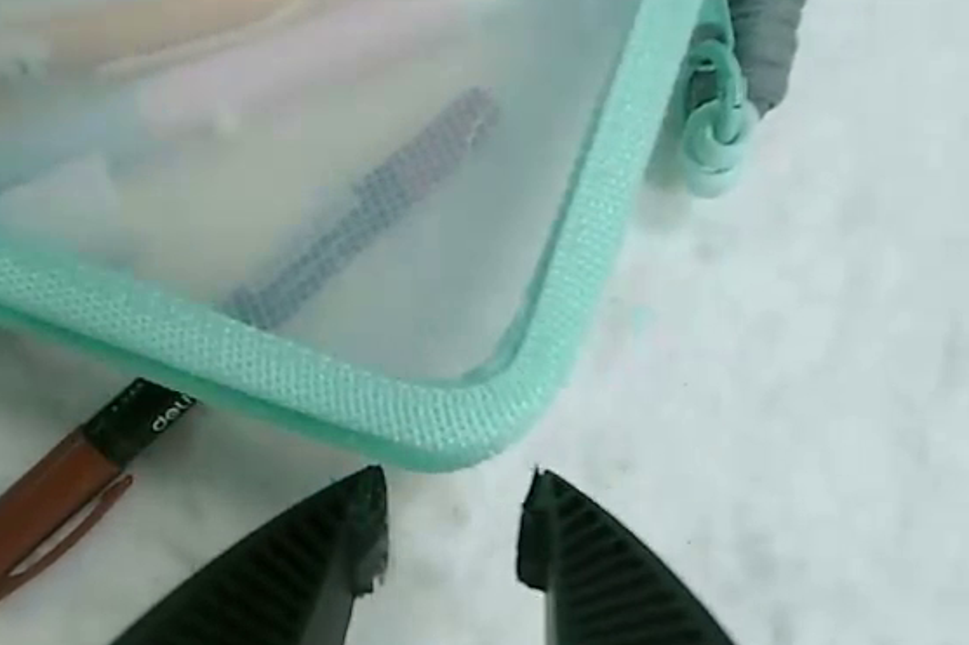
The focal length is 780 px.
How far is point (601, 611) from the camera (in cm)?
9.8
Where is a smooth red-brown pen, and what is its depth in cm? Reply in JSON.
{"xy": [21, 510], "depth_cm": 14.6}
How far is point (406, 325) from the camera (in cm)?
16.5
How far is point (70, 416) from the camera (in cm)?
15.9
